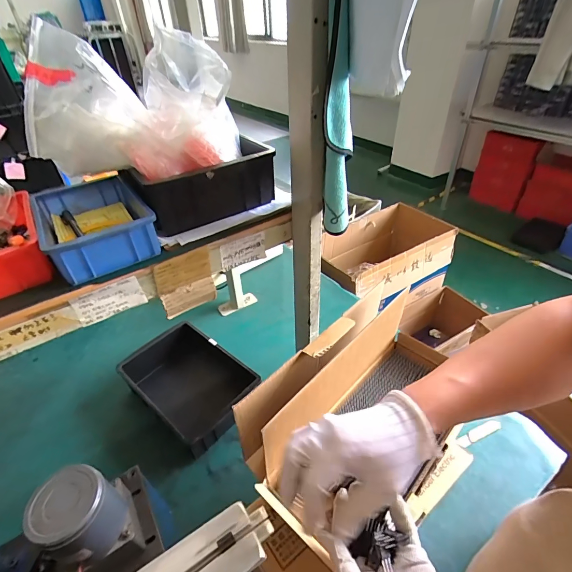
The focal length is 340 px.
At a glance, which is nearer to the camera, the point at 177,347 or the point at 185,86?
the point at 185,86

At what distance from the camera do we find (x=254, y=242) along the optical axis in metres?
0.550

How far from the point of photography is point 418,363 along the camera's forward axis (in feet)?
2.060

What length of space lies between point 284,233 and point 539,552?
482mm

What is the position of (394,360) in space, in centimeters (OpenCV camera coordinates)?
(19.9, 13.7, 62.4)

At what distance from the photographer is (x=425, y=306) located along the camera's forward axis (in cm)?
178.5

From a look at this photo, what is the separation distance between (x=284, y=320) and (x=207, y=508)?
495 millimetres

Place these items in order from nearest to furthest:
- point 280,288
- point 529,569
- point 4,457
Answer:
point 529,569 < point 4,457 < point 280,288

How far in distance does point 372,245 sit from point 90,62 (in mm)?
1650

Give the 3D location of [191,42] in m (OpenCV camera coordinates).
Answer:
(-0.131, -0.339, 0.472)

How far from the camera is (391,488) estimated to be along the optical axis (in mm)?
298

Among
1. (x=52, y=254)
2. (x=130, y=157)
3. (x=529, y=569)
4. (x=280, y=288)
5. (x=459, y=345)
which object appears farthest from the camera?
(x=459, y=345)

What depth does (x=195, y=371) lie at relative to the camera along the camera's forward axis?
853 mm

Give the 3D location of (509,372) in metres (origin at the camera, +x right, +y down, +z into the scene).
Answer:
(0.227, 0.087, 0.345)

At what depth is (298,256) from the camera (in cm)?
57.2

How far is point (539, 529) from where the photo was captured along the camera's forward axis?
311mm

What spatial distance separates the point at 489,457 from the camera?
65.8 centimetres

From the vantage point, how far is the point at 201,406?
0.824 metres

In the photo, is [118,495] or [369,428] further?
[118,495]

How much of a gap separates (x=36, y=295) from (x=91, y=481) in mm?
241

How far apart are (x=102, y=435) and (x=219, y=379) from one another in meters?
0.272

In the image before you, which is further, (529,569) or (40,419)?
(40,419)

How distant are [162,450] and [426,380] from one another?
58.6cm
